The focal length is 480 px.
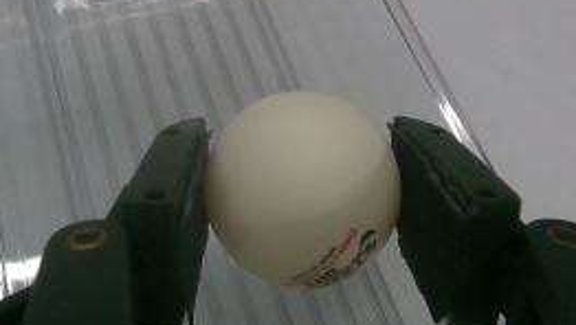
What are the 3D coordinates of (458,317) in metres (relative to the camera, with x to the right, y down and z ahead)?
(0.027, 0.025, 0.081)

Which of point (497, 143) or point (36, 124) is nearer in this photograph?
point (36, 124)

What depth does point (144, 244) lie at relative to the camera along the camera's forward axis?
74 millimetres

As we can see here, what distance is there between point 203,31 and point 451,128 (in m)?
0.106

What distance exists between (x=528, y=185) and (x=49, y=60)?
0.190m

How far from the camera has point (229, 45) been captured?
188 mm

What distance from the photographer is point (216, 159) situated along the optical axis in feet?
0.303

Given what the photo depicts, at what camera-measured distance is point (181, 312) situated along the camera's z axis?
78mm

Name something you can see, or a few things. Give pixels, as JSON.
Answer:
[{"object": "white ping-pong ball", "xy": [300, 185]}, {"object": "clear plastic bin", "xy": [117, 18]}]

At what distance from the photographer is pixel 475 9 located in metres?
0.215

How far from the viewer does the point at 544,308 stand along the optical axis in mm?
64

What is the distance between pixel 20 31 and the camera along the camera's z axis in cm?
17.5

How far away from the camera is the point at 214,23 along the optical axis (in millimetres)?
190

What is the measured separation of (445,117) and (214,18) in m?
0.101

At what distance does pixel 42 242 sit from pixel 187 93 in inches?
2.86

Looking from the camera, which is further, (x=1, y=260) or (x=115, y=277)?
(x=1, y=260)

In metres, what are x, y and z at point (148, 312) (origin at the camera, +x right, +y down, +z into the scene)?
(-0.023, 0.024, 0.077)
